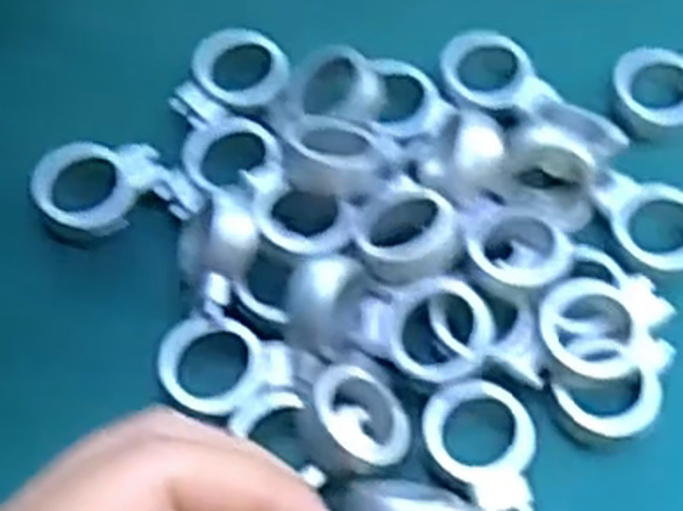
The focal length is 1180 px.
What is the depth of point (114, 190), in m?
0.31
